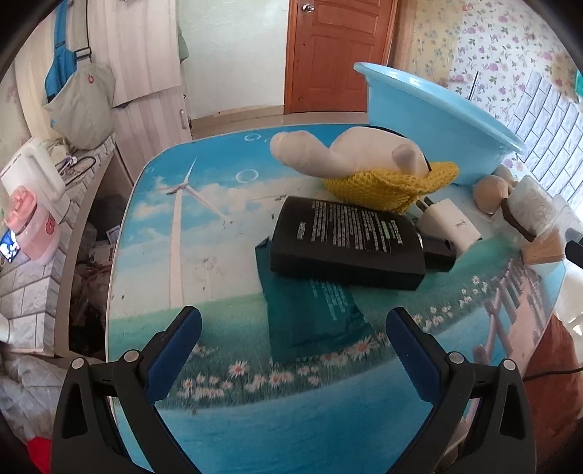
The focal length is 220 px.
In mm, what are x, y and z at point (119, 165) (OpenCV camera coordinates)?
(-702, -317, 663)

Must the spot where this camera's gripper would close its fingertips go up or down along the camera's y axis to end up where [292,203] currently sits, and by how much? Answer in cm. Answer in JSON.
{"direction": "up", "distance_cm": 6.0}

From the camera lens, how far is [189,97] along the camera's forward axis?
1.146 m

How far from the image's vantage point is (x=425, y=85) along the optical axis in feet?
0.860

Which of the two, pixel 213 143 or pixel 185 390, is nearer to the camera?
pixel 185 390

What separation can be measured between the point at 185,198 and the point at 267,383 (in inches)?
6.20

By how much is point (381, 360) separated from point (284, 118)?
5.521 feet

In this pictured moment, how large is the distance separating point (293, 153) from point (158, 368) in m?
0.111

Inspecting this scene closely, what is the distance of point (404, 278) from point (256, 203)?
12.0 centimetres

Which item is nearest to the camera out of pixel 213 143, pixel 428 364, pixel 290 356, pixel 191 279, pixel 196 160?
pixel 428 364

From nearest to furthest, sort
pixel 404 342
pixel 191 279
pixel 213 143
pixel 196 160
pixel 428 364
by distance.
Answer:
pixel 428 364 → pixel 404 342 → pixel 191 279 → pixel 196 160 → pixel 213 143

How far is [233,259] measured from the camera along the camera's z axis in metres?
0.142

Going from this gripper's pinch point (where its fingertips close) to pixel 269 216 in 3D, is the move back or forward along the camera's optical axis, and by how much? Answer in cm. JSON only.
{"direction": "forward", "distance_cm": 3.4}

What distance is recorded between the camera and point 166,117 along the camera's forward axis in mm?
724

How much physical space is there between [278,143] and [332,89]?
71.06 inches

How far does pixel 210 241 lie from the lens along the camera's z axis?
14.9 centimetres

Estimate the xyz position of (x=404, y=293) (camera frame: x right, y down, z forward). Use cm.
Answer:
(7.2, 3.2, 13.0)

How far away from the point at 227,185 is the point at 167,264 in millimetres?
88

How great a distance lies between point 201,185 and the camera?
18.7 cm

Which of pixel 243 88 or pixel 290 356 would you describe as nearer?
pixel 290 356

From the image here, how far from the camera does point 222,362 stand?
102 mm

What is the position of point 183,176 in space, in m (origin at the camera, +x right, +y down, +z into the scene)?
(-0.108, -0.067, 0.196)

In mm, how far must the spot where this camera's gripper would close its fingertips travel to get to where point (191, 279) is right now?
65

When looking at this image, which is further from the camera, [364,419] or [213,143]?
[213,143]

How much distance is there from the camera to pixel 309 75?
4.285 feet

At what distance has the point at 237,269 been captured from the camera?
0.450ft

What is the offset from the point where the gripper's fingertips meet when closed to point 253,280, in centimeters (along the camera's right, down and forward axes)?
(-2.4, -1.3, 0.2)
